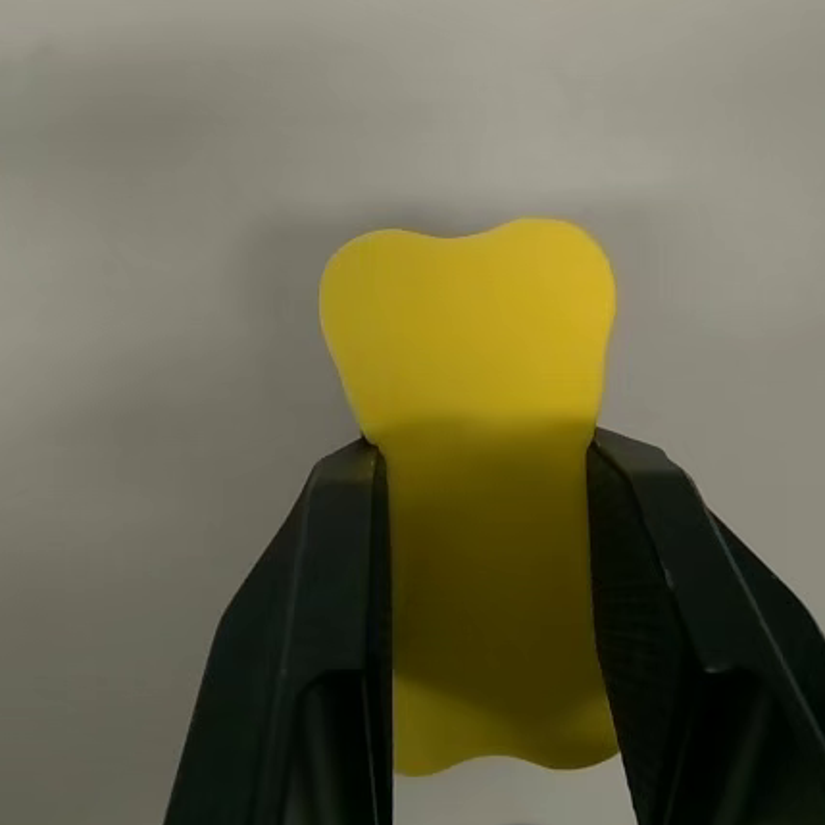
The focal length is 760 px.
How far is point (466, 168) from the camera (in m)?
0.129
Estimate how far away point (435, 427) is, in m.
0.089
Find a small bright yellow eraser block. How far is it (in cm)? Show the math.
Location: (472, 489)
Endpoints: (465, 237), (485, 754)
Size in the image = √((485 - 465)² + (754 - 237)²) = 517 px
True size ≈ 6.1 cm
Depth = focal length × true size / size in the image = 760 × 6.1 / 517 = 9.0 cm
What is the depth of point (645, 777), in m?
0.071
